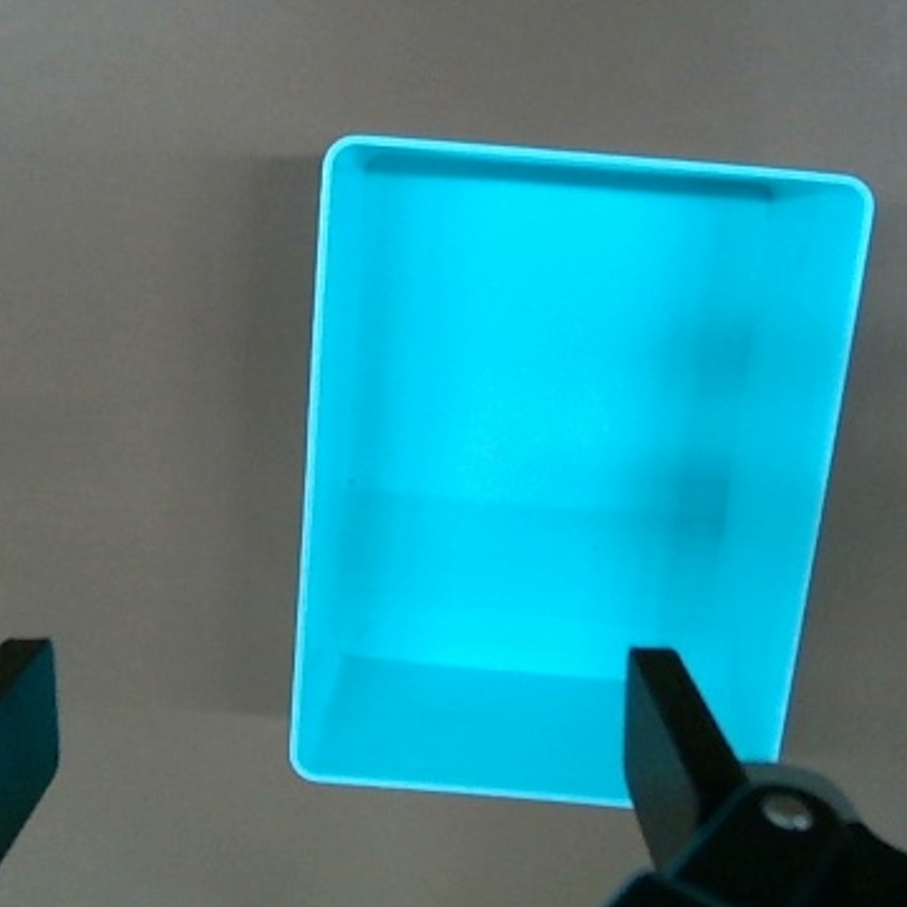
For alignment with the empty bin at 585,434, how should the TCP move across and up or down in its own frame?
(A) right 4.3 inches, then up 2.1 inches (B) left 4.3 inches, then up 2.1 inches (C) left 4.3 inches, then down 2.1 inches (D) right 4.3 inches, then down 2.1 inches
(D)
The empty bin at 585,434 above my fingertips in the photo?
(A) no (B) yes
(B)
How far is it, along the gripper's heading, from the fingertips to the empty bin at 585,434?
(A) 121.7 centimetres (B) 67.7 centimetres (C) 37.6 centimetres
(C)
